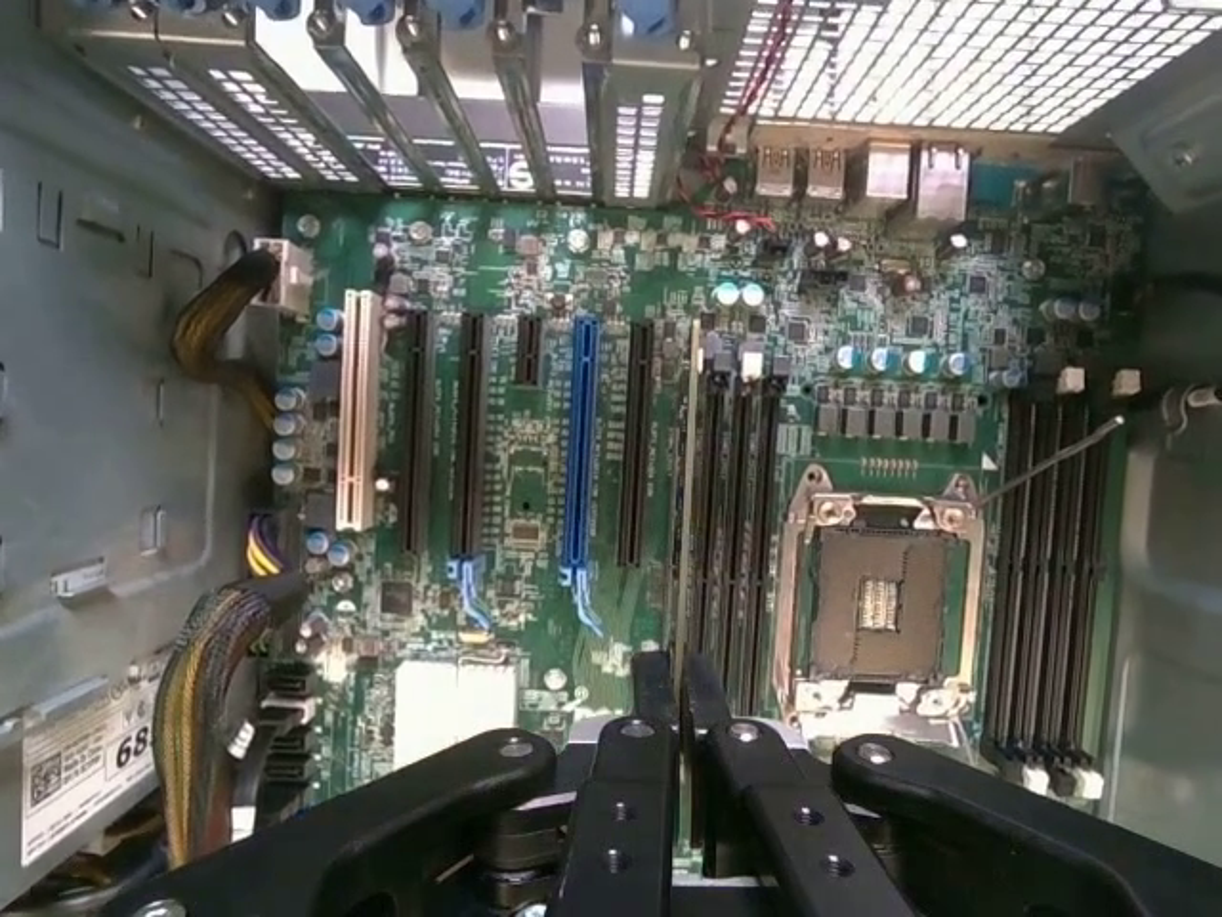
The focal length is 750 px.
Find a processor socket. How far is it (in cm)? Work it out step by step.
Position in the image: (879, 602)
Edge pixels: (777, 599), (978, 613)
Size in the image = √((978 − 777)² + (613 − 599)²) = 201 px
True size ≈ 7.8 cm
Distance from the camera = focal length × true size ÷ size in the image = 750 × 7.8 ÷ 201 = 29.1 cm
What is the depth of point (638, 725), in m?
0.12
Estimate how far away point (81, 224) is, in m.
0.18
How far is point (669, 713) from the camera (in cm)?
12.2
